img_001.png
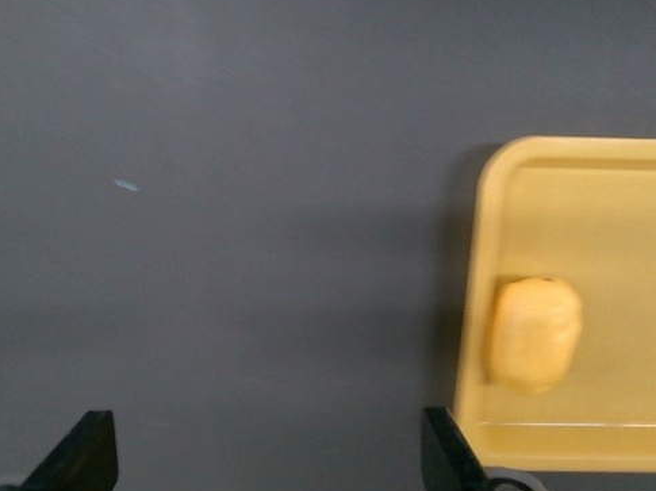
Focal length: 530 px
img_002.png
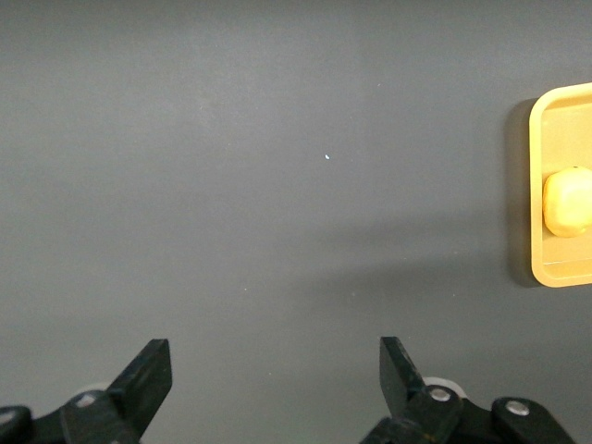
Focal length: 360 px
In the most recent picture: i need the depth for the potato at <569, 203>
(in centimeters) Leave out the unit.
44

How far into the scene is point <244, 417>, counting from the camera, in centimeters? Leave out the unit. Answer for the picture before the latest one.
43

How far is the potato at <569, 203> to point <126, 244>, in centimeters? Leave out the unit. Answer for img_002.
59

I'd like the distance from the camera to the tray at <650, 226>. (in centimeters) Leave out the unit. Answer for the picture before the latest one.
41

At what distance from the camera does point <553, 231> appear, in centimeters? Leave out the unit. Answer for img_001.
40

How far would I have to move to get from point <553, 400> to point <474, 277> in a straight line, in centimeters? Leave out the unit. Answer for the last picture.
24

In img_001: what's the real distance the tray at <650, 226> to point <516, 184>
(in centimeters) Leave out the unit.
11

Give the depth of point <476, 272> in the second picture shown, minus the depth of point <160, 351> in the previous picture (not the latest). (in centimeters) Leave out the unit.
10

